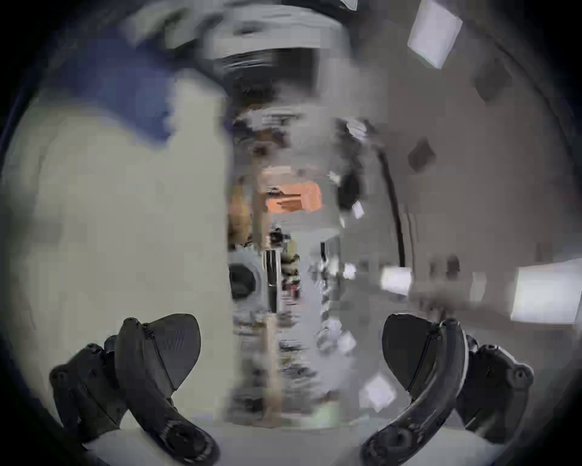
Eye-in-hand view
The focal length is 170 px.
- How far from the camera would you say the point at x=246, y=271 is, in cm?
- approx. 147.6 cm
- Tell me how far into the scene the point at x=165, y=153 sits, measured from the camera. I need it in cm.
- approx. 39.9 cm
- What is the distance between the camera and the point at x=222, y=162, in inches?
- approx. 37.6 in
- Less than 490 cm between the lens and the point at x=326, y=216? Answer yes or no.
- no
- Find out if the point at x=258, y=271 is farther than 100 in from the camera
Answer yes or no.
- no
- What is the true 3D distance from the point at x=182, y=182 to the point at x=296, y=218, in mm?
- approx. 6125 mm
